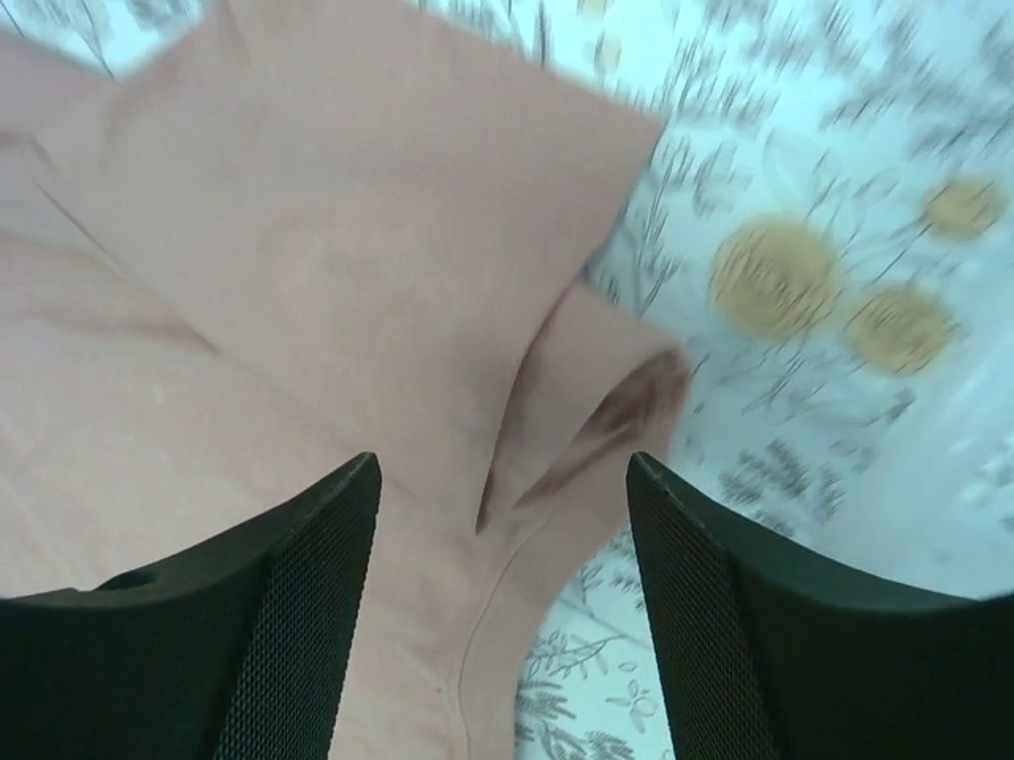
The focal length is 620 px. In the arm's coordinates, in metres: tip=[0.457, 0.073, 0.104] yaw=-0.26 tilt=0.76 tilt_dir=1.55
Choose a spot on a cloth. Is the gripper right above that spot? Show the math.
Cloth: at (343, 209)
Spot straight below the gripper: (541, 423)
Gap right in the picture ~ -0.078 m
Gap up in the picture ~ 0.073 m
Picture right, in the arm's axes = (cos(yaw), sin(yaw)) = (cos(-0.26), sin(-0.26)) = (0.966, -0.257)
Picture up, in the arm's axes = (-sin(yaw), cos(yaw)) = (0.257, 0.966)
Move = gap right * picture right + gap up * picture up = -0.078 * (0.966, -0.257) + 0.073 * (0.257, 0.966) = (-0.057, 0.091) m
Target = tip + move = (0.457, 0.073) + (-0.057, 0.091) = (0.400, 0.164) m
Distance to move = sqrt((-0.057)**2 + 0.091**2) = 0.107 m
Lined up (within 0.02 m)? 0.107 >= 0.02, so no
